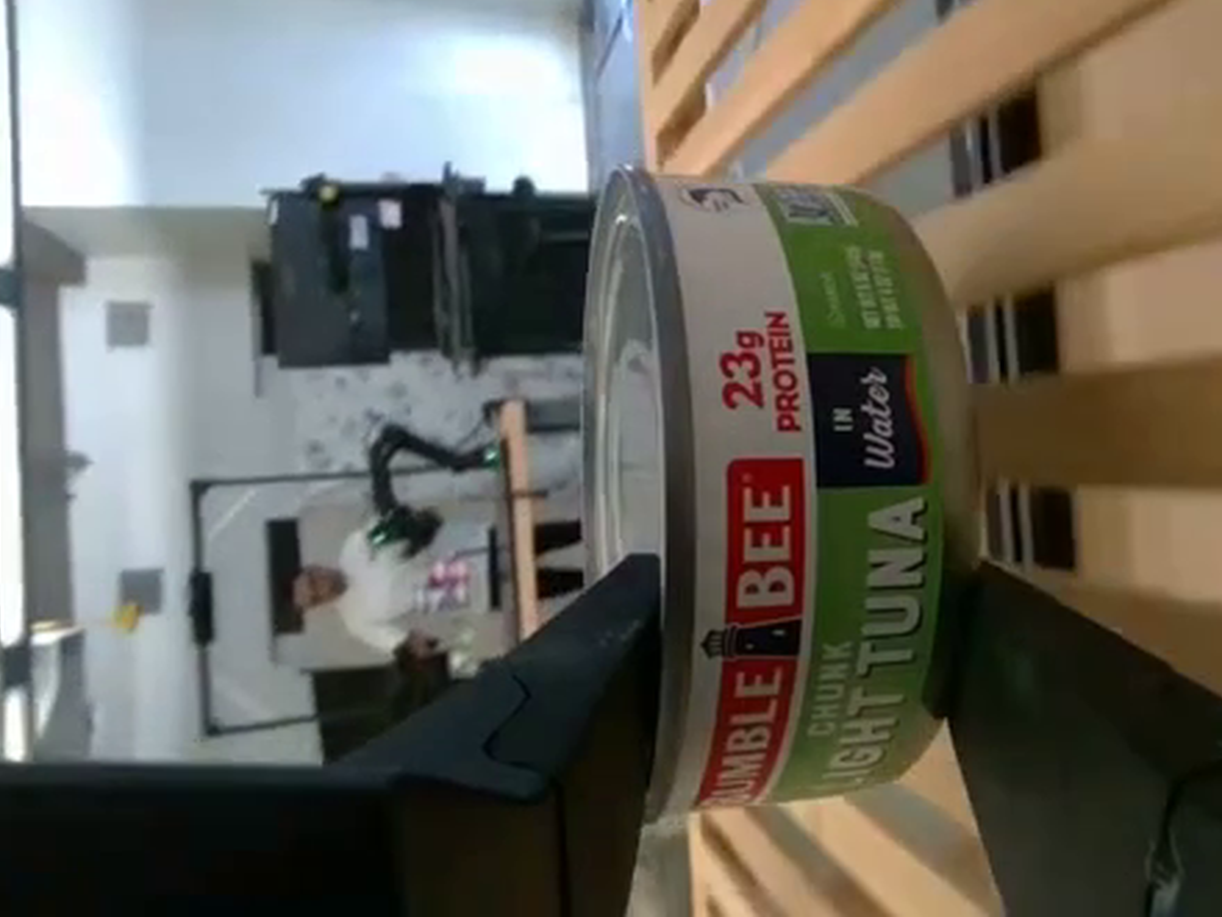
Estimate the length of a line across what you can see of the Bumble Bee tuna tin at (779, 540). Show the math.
Physical span ≈ 6.8 cm
Edge pixels: (779, 184), (779, 798)
Span in pixels = 798 - 184 = 614 px
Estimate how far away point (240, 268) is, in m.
3.701
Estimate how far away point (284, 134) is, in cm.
373.4
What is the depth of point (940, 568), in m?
0.091
